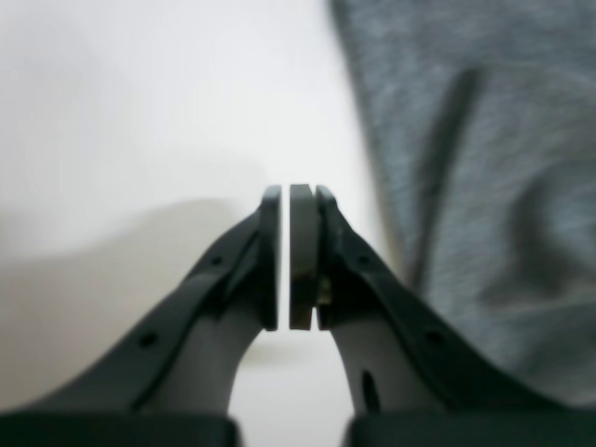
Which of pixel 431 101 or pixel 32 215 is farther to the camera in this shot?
pixel 32 215

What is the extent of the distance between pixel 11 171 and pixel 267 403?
0.674 ft

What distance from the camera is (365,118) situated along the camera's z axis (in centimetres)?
13.9

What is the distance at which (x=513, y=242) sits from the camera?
0.426 ft

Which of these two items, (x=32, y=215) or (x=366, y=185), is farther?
(x=32, y=215)

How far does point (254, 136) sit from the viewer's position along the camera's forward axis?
153 mm

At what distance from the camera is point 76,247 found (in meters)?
0.197

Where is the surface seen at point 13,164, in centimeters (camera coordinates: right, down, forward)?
(-17.4, -3.6, 20.3)

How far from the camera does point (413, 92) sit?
0.435ft

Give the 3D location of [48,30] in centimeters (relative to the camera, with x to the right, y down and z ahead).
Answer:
(-13.5, -10.5, 18.0)

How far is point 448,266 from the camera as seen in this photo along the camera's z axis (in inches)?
5.39

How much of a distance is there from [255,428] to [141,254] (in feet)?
0.360

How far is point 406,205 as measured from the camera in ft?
0.453

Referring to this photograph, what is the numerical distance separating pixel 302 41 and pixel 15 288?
0.771 ft

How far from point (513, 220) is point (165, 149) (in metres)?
0.157

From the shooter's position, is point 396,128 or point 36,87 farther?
point 36,87

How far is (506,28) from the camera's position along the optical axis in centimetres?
12.1

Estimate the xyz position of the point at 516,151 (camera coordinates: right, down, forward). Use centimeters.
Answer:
(8.1, -2.7, 12.6)

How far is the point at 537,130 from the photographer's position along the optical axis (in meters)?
0.123

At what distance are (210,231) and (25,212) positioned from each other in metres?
0.132
